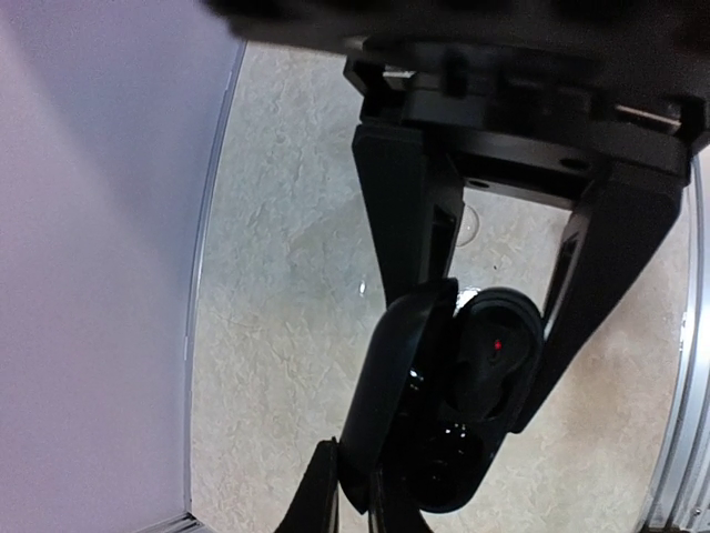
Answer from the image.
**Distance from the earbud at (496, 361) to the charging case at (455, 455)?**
2.9 cm

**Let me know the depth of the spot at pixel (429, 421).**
9.1 cm

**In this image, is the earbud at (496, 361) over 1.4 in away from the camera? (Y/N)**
Y

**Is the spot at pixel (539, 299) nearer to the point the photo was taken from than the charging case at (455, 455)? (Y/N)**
N

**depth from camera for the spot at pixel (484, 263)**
40.3 cm

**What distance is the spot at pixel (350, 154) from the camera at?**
50.3 cm

